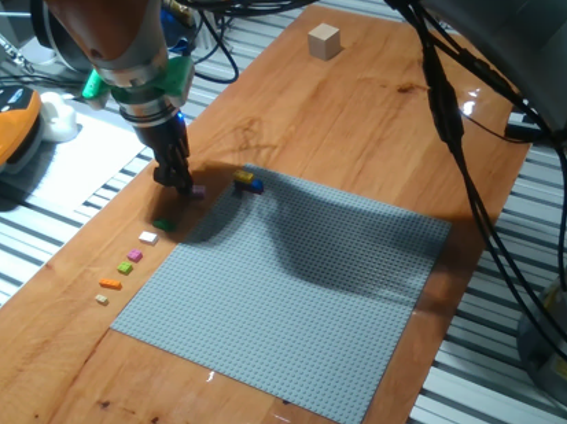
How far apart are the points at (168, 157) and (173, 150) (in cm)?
1.9
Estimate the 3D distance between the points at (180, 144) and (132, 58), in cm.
21.5
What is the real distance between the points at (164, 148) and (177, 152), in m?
0.031
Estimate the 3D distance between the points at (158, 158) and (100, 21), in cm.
25.7
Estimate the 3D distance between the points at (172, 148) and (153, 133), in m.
0.055
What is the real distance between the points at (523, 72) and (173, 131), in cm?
55.5
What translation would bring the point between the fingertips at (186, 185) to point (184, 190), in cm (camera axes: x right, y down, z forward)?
0.4, 0.9, -2.7
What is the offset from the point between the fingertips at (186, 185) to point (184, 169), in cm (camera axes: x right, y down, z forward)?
0.1, -2.6, -1.6
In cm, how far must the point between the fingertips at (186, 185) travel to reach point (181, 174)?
5.7
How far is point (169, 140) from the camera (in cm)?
93.6
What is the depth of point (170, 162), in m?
0.973
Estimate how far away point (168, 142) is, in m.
0.936
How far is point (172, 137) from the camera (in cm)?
93.5
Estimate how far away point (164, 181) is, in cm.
97.4
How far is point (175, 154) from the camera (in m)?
0.975
